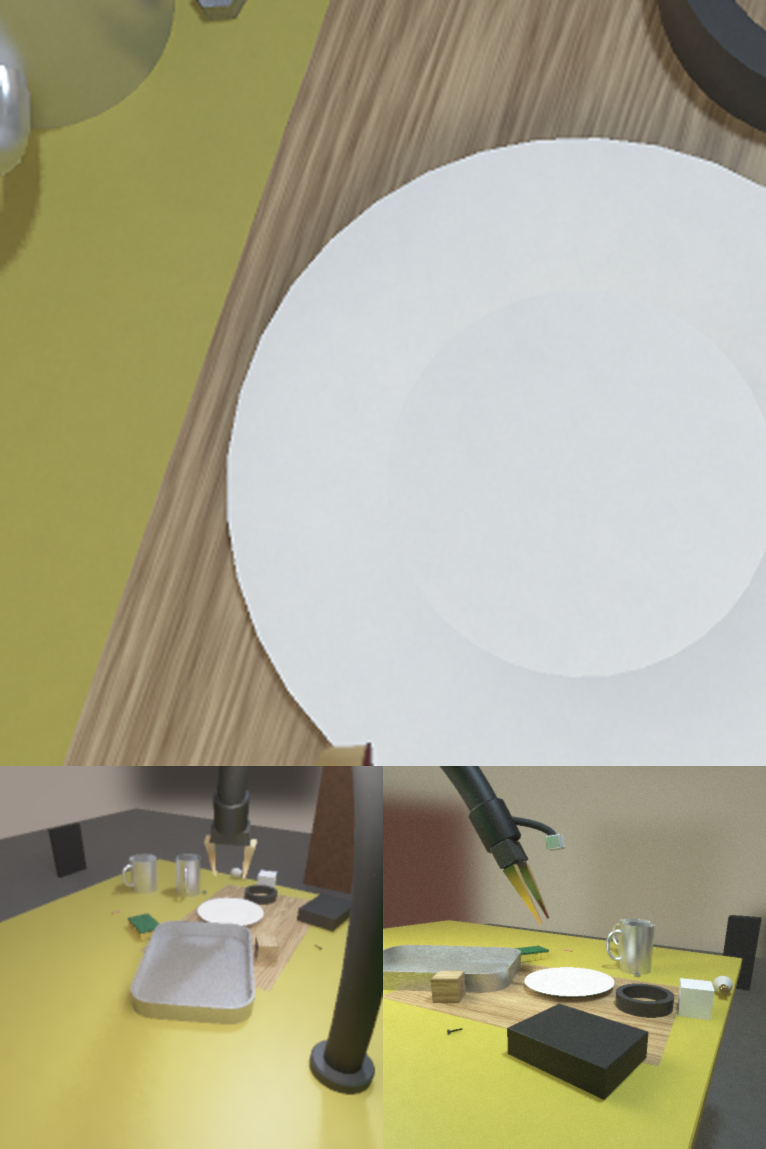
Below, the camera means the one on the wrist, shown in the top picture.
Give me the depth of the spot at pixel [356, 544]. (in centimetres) 25.0 cm.
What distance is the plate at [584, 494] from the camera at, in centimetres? 24.9 cm.
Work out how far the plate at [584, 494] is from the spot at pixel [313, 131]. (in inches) 4.9 in.
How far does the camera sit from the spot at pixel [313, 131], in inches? 11.2 in.
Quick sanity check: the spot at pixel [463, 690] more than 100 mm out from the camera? Yes.
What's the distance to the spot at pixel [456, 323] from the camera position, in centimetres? 26.2 cm.
